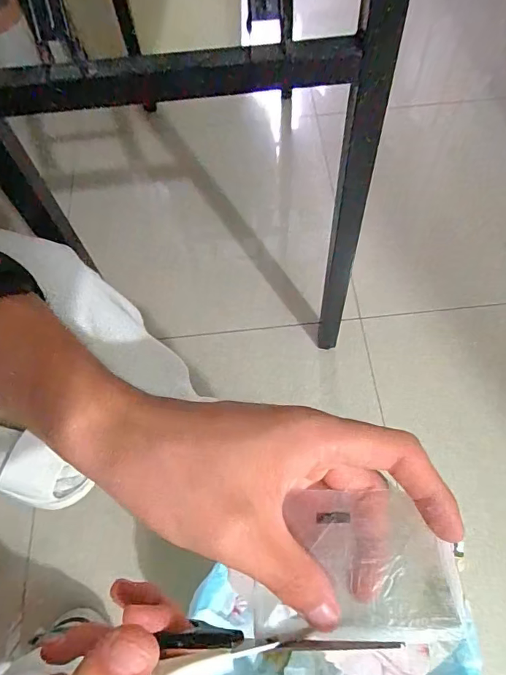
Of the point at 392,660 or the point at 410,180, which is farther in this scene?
the point at 410,180

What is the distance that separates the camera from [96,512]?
28.38 inches

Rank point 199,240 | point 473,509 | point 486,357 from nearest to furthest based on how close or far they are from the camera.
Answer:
1. point 473,509
2. point 486,357
3. point 199,240

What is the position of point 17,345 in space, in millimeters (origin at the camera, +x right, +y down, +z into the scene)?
(-100, 4, 193)

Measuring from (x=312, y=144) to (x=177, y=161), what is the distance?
41.3cm

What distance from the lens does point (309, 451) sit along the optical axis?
0.16 meters

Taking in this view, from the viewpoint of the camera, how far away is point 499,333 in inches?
32.37

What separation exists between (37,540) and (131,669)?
0.69m

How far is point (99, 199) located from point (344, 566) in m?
1.08

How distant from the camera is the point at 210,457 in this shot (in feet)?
0.51

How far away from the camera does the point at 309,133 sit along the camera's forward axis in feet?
4.06

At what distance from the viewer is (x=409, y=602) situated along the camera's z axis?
0.538 feet

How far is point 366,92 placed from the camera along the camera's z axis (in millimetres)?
404

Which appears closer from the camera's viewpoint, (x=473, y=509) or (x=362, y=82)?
(x=362, y=82)

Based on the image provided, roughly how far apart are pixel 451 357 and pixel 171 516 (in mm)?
774

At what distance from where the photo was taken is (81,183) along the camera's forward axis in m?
1.09

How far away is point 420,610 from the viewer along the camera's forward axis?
0.533 ft

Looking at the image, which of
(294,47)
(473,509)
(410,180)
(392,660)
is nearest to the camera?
(392,660)

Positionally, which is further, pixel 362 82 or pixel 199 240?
pixel 199 240

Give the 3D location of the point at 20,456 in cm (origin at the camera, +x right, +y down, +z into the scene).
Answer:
(-37.2, 19.4, 70.8)

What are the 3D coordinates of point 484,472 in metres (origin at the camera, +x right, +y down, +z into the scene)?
(0.394, 0.230, 0.714)

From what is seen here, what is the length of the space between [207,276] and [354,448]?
2.869ft

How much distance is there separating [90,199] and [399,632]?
1116 millimetres
